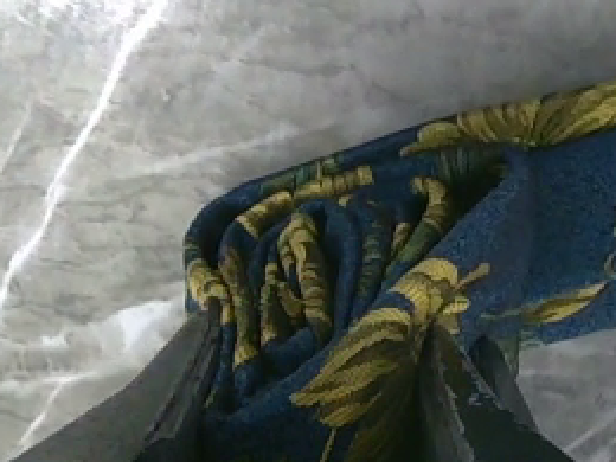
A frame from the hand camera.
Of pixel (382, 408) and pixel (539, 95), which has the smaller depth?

pixel (382, 408)

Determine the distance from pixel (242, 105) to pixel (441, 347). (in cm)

6.1 centimetres

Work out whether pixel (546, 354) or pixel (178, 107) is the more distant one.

pixel (546, 354)

